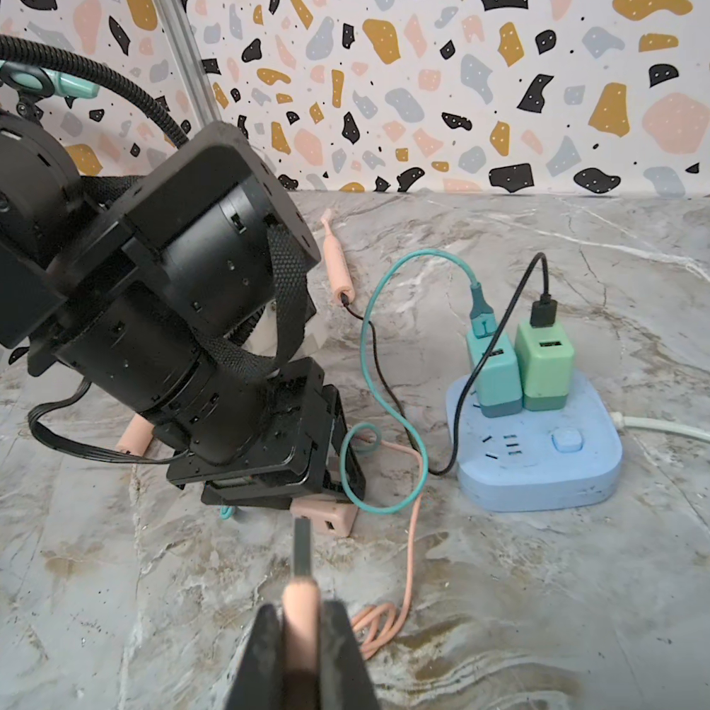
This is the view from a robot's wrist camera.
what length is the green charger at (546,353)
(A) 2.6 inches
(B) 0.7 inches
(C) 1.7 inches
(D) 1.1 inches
A
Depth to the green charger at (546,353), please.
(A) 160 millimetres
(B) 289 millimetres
B
